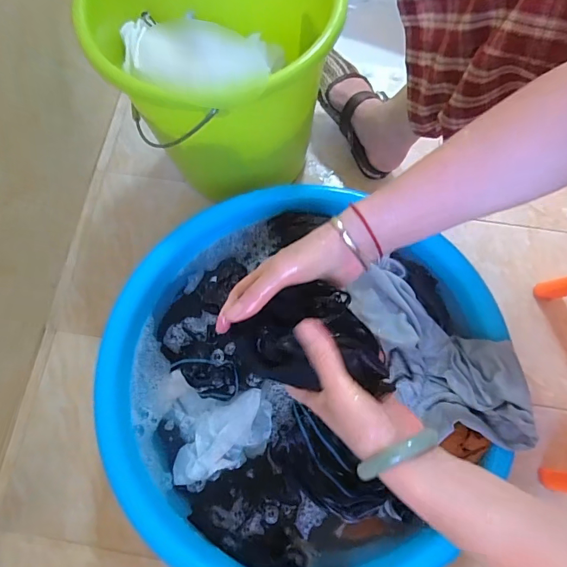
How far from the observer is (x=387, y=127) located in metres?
0.672

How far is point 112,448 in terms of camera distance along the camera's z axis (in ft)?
1.659

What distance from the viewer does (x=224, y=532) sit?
494 millimetres

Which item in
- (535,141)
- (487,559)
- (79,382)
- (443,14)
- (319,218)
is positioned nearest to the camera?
(487,559)

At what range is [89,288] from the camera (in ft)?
2.429

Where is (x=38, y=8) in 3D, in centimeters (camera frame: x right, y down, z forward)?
(-34.9, -39.1, 63.9)

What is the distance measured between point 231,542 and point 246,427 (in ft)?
0.422

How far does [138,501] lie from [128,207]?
0.492 meters

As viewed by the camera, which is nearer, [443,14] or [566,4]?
[566,4]

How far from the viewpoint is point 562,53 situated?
1.235 ft

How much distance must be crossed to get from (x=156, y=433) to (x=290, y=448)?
17.2 cm

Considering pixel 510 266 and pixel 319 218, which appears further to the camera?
pixel 510 266

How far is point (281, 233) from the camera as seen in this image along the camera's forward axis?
1.965 ft

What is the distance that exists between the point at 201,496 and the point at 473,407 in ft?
1.118

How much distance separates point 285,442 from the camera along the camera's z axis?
514mm

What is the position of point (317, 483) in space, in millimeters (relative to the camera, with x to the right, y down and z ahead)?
(40, 235, 497)

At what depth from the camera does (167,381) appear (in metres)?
0.557

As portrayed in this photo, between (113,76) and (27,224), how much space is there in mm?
249

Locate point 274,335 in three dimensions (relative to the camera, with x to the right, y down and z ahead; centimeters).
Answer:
(-0.7, 4.4, 36.6)

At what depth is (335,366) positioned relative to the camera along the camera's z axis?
0.328 metres

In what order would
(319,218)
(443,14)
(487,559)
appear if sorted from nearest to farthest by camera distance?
(487,559) < (443,14) < (319,218)

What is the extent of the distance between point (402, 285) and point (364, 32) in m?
0.732

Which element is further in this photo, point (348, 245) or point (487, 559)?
point (348, 245)
